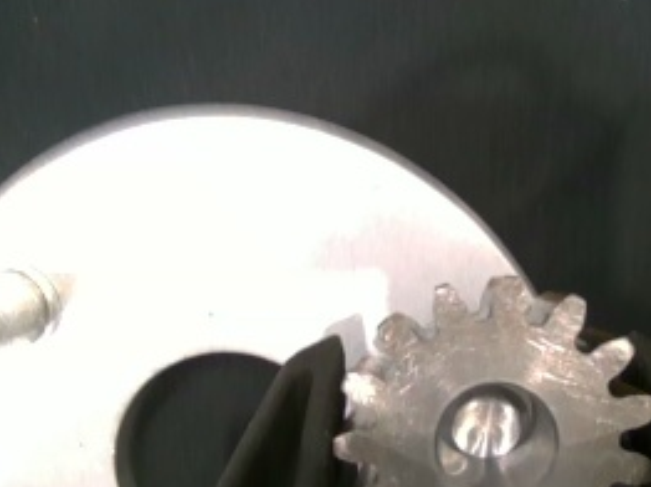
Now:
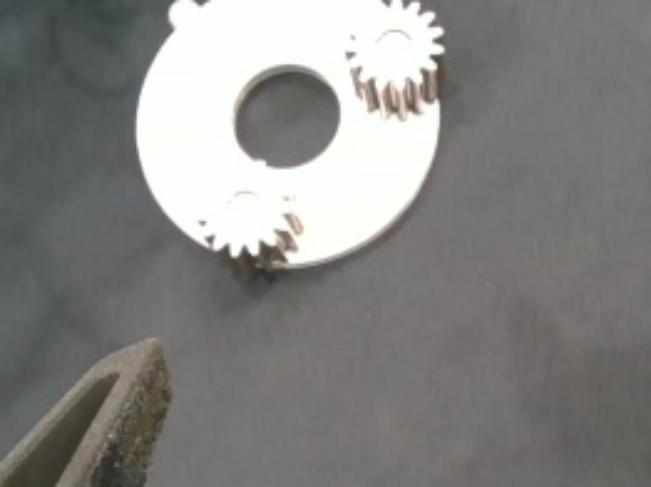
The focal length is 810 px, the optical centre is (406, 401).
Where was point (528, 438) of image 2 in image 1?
out of view
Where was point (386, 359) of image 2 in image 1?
out of view
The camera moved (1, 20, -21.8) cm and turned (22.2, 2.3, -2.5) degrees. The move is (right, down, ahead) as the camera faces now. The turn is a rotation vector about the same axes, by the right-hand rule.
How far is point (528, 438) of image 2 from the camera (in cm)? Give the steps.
Match in image 1: out of view, so can't triangulate
Depth by eye: about 34.3 cm
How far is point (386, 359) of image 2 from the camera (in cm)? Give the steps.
Match in image 1: out of view, so can't triangulate
Depth by eye: about 35.2 cm
